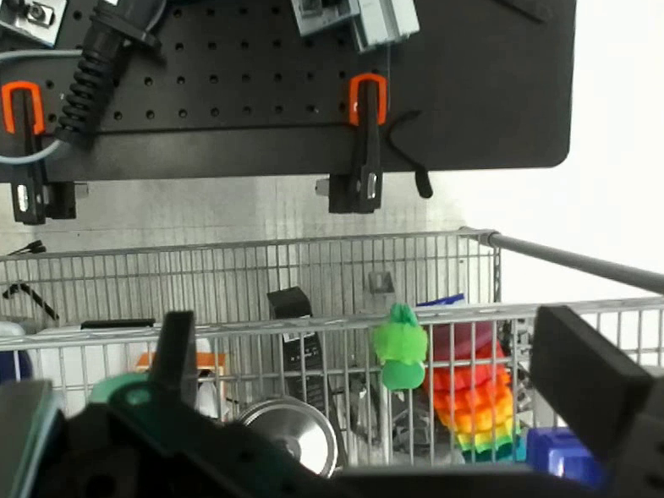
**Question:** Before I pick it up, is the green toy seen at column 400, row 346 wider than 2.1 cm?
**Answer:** yes

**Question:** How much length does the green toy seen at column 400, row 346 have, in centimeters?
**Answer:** 7.6 cm or so.

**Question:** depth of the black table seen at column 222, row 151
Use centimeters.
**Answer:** Looks like 51.3 cm.

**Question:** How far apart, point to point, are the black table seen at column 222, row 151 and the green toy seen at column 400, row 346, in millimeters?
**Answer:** roughly 227 mm

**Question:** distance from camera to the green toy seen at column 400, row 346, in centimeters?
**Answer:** Looks like 54.1 cm.

